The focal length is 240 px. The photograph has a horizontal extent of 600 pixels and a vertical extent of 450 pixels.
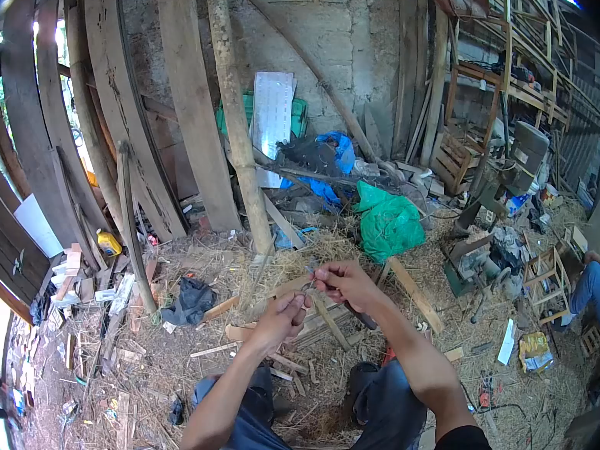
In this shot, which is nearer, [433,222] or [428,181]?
[433,222]

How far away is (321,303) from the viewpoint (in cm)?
68.6

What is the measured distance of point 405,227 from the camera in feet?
3.229

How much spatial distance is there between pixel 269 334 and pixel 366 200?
828 mm

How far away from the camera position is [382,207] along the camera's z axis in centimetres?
101.1

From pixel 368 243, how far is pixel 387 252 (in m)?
0.096

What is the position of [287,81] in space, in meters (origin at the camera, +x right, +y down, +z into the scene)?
(-0.064, -0.800, 1.147)

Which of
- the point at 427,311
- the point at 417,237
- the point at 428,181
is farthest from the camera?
the point at 428,181

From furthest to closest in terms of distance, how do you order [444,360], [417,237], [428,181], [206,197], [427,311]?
[428,181], [206,197], [417,237], [427,311], [444,360]

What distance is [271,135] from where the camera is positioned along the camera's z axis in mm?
1240

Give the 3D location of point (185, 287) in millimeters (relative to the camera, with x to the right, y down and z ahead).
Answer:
(-499, 270, 927)

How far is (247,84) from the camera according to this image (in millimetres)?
1166

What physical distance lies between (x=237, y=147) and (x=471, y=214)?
38.91 inches

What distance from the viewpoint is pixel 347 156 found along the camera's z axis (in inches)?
51.08

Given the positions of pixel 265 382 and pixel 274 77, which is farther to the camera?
pixel 274 77

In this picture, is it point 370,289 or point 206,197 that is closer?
point 370,289

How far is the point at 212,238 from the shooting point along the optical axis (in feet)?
3.934

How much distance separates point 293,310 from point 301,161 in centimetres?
81.7

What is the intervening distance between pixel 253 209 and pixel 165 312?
23.79 inches

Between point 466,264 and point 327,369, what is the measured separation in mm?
689

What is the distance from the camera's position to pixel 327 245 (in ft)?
3.320

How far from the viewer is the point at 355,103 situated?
1385mm

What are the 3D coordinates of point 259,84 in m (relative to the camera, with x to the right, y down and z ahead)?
(-0.218, -0.789, 1.147)
